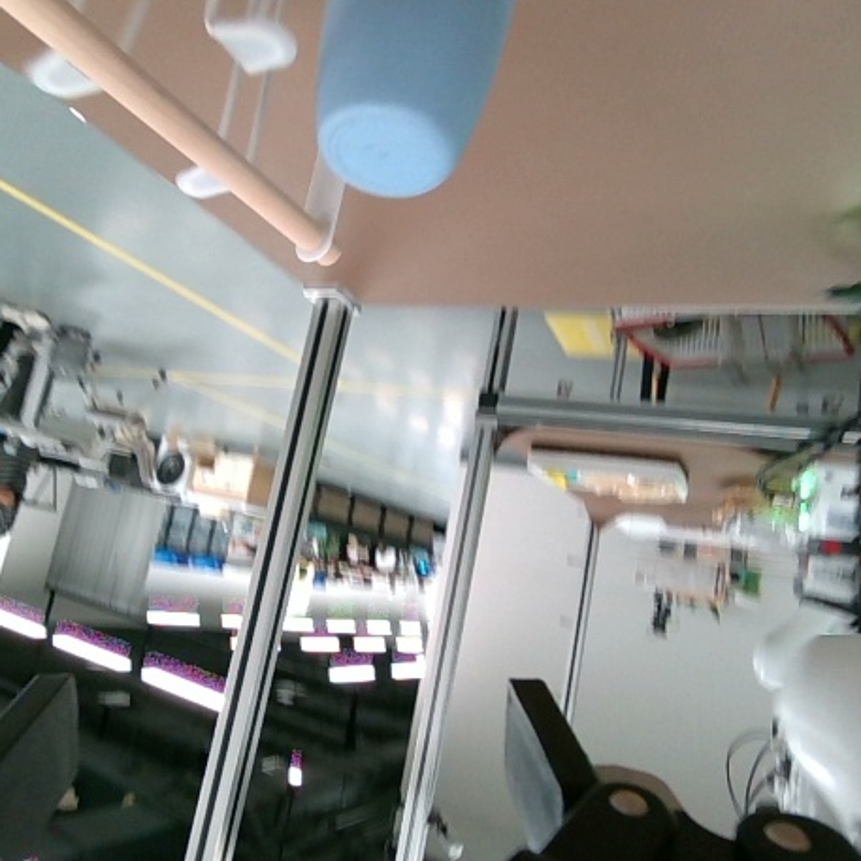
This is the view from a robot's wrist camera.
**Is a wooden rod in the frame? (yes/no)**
yes

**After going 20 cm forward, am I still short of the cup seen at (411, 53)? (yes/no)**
no

